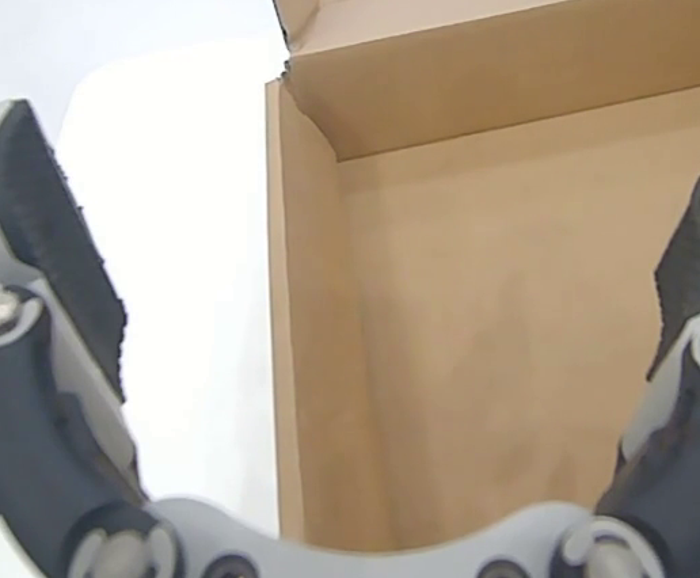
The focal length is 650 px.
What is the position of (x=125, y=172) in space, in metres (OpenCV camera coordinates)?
(-0.133, -0.067, 0.381)

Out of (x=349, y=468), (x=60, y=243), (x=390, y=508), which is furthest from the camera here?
(x=390, y=508)

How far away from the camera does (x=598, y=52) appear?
0.305m

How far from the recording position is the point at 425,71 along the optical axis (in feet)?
1.014

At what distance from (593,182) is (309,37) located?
0.542 ft

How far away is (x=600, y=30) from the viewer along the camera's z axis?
0.296 m

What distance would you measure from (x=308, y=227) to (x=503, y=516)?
0.130 metres

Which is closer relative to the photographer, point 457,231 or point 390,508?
point 390,508

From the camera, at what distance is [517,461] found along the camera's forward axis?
26.2 centimetres

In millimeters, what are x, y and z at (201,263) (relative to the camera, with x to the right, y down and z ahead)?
(-76, -13, 339)

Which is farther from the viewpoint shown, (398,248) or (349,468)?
(398,248)

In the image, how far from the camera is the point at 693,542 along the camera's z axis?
6.9 centimetres

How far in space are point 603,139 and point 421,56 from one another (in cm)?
10.3

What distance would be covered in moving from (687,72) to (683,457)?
0.305 meters

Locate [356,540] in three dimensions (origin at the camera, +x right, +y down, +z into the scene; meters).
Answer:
(0.002, 0.077, 0.224)

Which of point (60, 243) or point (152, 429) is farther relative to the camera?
point (152, 429)

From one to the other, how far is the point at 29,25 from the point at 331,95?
176.2cm

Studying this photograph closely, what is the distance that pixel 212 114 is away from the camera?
1.285 feet

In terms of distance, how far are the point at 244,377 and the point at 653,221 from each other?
0.198 m

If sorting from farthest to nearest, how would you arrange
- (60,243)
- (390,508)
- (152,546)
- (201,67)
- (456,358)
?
1. (201,67)
2. (456,358)
3. (390,508)
4. (60,243)
5. (152,546)

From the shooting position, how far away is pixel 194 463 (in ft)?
0.958

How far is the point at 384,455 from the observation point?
27.2 centimetres

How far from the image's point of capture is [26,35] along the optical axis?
1.679m
